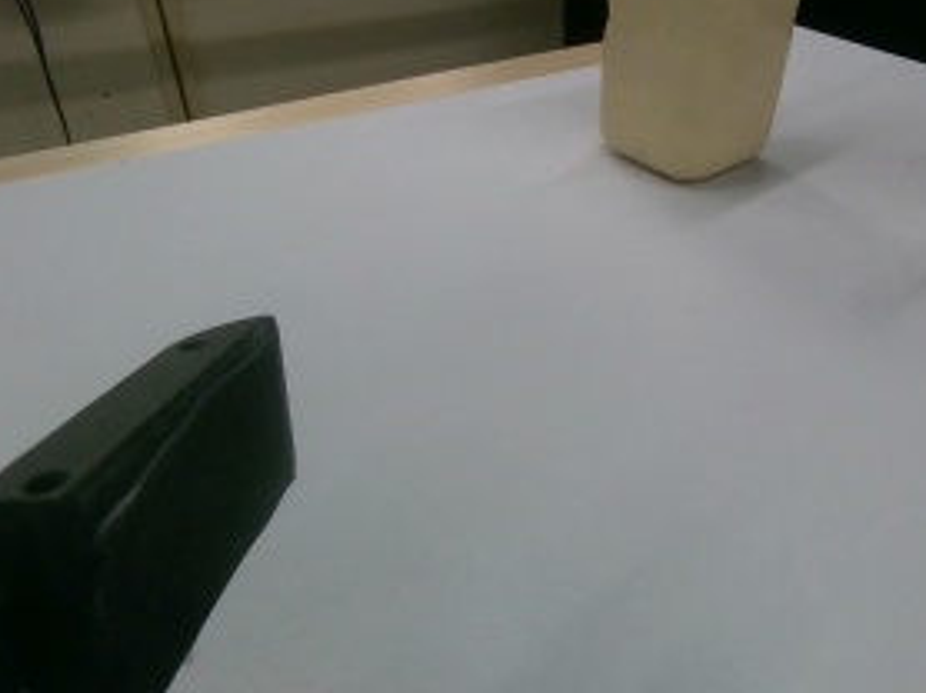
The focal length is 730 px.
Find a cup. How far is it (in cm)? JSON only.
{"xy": [694, 54], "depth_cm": 36.2}
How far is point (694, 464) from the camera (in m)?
0.236
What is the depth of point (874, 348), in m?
0.292
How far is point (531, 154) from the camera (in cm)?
42.8
